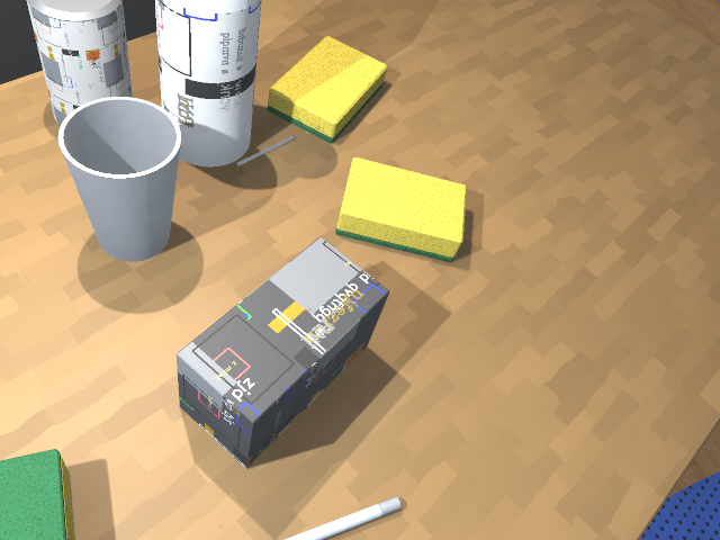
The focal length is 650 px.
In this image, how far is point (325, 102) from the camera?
0.60 m

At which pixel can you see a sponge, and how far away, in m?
(326, 89), 0.616 m

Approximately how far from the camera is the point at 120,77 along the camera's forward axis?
526mm

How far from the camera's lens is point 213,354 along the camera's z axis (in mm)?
381

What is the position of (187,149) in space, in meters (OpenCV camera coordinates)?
(-0.146, -0.102, 0.552)

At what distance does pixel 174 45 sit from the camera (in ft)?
1.56

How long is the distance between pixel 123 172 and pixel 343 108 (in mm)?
213

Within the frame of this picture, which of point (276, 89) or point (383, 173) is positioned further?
point (276, 89)

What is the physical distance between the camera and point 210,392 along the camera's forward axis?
37.7 cm

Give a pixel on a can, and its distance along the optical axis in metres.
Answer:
(81, 51), 0.485 metres

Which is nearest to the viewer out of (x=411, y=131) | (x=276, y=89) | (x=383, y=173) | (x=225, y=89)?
(x=225, y=89)

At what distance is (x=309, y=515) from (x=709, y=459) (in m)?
1.04

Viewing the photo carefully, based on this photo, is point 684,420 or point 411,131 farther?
point 411,131

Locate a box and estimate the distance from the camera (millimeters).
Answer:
[278, 349], 391 millimeters

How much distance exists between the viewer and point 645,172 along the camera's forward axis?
2.229 ft

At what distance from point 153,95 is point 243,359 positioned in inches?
13.10

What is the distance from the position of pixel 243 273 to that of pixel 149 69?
0.25 m

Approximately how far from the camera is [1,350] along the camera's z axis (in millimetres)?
436

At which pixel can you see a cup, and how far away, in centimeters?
[124,149], 47.8 centimeters

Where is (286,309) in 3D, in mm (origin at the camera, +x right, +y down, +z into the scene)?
(-46, 25, 408)

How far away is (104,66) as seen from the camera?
1.655 feet
